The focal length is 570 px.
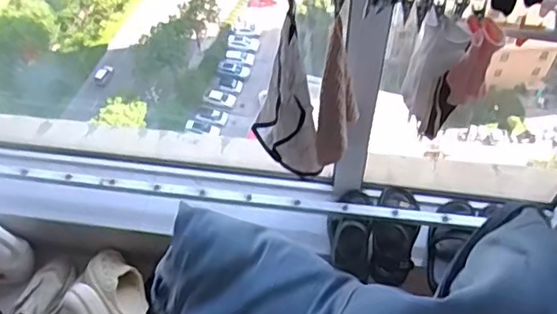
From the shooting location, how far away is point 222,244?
2.072ft

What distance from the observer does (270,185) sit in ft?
5.153

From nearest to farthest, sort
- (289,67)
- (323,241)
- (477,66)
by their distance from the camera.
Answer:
(477,66) < (289,67) < (323,241)

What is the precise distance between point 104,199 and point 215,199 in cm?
79.4

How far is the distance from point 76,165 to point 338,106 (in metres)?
0.920

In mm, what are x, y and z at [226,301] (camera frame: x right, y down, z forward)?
(-55, 155, 606)

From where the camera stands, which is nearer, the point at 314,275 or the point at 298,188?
the point at 314,275

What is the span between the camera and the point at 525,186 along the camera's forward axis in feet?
5.624

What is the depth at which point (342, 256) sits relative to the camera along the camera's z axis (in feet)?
4.637

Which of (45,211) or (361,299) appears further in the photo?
(45,211)

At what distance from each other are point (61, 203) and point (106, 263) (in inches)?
21.20

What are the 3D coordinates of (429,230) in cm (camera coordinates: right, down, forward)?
(39.6, 19.3, 147.9)

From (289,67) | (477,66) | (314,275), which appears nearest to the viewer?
(314,275)

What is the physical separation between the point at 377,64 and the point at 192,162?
81.9cm

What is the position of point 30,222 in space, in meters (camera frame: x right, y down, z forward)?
(-0.690, 0.183, 1.580)

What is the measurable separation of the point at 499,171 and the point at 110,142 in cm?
123.3

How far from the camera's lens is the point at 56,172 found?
1.558 m

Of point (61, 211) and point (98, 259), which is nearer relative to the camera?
point (98, 259)

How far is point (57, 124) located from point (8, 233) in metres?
0.419

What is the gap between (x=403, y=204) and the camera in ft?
4.910

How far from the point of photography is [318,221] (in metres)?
1.478

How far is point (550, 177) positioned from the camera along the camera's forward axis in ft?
5.768

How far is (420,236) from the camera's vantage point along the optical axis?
1.503m
